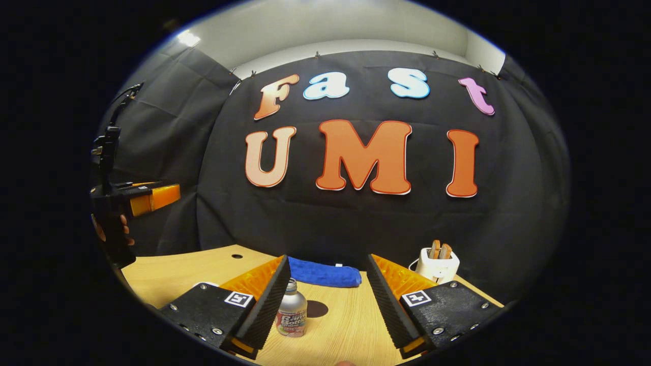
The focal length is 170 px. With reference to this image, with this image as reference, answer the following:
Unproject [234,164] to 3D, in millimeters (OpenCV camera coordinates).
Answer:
(-469, -128, 722)

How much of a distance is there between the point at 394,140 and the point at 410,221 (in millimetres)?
323

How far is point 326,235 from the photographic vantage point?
22.86 inches

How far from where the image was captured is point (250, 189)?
2.255ft

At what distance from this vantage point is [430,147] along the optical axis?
0.474m

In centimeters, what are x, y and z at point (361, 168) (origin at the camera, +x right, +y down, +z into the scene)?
(11.6, -7.2, 54.0)

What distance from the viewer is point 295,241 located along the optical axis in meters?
0.614

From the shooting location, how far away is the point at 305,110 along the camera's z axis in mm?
652

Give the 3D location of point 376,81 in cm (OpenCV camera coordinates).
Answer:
(22.7, -55.4, 57.7)

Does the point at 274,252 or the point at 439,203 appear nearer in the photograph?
the point at 439,203

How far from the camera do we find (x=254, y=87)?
816 mm

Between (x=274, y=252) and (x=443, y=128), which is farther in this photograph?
(x=274, y=252)

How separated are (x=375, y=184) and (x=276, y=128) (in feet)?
1.682

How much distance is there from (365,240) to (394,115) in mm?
540

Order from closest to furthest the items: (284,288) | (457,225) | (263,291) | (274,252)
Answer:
(263,291), (284,288), (457,225), (274,252)

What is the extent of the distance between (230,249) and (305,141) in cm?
66.7

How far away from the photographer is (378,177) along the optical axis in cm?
52.3

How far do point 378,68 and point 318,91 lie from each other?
0.351 metres

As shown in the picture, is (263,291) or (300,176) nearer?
(263,291)

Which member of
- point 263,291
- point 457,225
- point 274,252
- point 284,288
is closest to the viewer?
point 263,291

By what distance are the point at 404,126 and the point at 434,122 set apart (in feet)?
0.435

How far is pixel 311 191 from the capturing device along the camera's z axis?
1.949 ft

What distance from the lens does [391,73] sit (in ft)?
1.851
